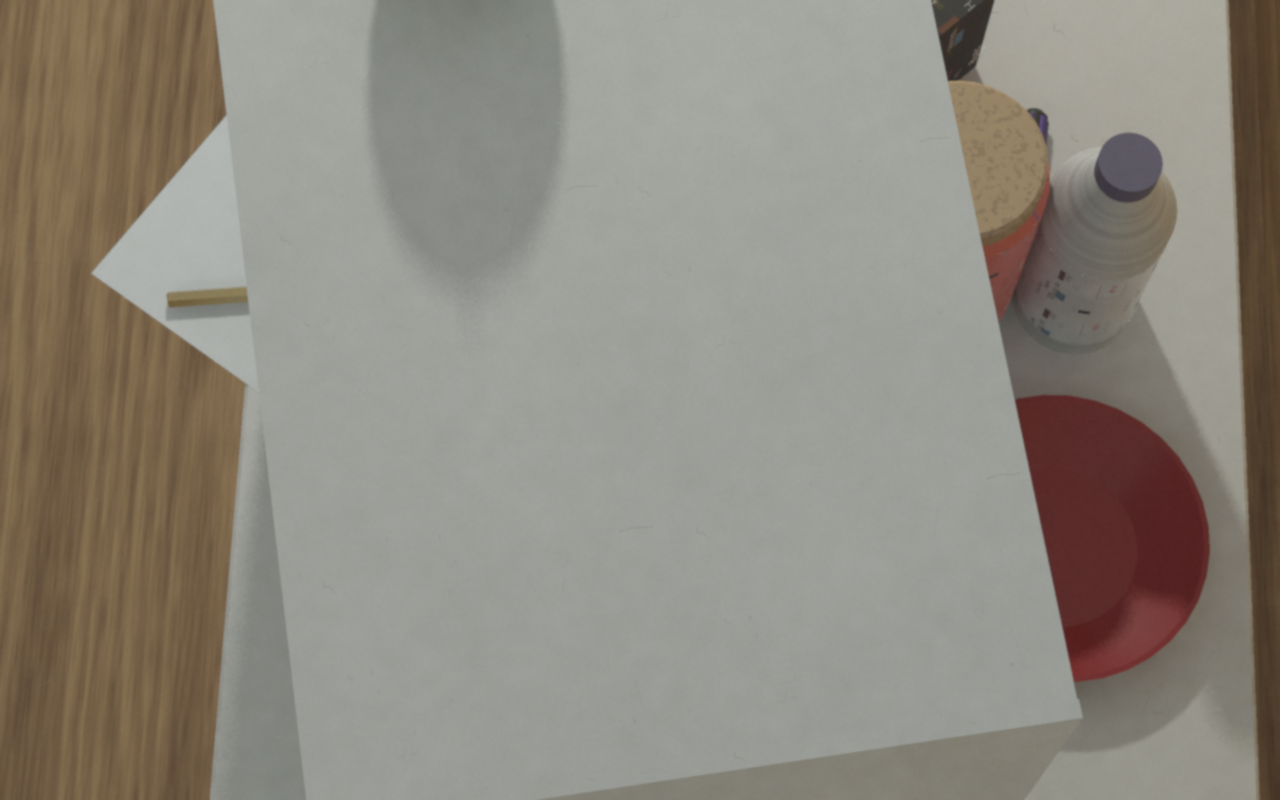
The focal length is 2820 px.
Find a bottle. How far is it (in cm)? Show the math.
Location: (1096, 245)
Endpoints: (1039, 223), (1157, 262)
Size in pixels = √((1157 - 1039)² + (262 - 223)²) = 124 px
Actual size ≈ 5.9 cm
Depth = focal length · actual size / size in pixels = 2820 · 5.9 / 124 = 134.2 cm
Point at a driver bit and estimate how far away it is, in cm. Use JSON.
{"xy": [207, 297], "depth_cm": 146.0}
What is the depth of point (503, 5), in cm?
105.3
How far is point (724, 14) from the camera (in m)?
1.05
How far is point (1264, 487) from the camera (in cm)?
209.6
